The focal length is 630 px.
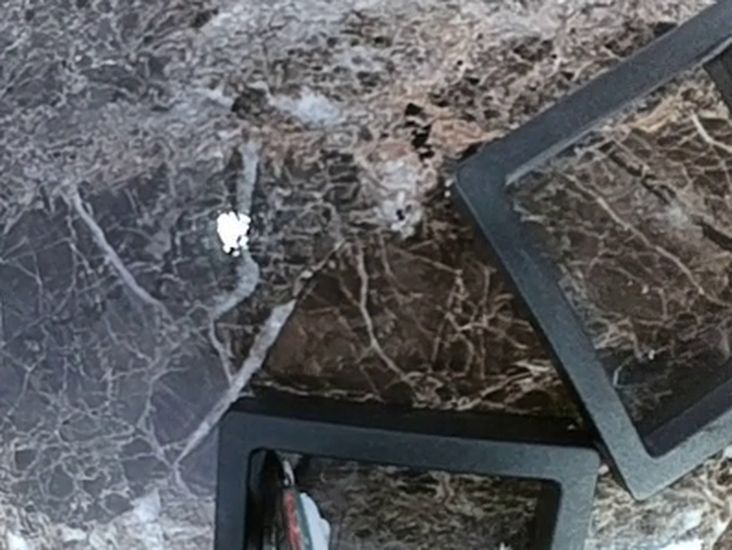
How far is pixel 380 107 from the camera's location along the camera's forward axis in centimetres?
12.6

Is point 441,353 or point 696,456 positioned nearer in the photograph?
point 696,456

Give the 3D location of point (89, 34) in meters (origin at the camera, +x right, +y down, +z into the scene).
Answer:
(-0.064, -0.058, 0.133)

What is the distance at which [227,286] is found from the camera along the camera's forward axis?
130 mm

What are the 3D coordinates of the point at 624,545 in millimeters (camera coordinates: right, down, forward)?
(58, 58, 122)

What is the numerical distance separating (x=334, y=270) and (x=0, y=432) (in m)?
0.095

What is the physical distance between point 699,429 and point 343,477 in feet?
0.235

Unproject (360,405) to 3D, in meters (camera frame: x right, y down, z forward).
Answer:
(-0.001, 0.026, 0.125)

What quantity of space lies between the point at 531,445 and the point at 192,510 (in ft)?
0.251

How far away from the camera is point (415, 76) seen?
0.411ft

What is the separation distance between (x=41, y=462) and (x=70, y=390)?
2.2 centimetres

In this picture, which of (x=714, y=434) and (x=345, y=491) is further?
(x=345, y=491)

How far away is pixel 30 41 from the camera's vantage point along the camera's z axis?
135 millimetres

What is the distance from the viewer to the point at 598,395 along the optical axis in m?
0.105

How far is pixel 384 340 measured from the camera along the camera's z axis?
0.418 feet

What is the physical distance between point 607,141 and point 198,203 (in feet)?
0.283

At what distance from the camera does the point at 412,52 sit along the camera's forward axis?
125mm

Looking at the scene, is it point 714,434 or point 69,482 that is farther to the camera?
point 69,482

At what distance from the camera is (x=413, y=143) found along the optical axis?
0.412ft

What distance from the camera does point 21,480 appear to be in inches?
5.43

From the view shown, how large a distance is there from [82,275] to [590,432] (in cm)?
11.3
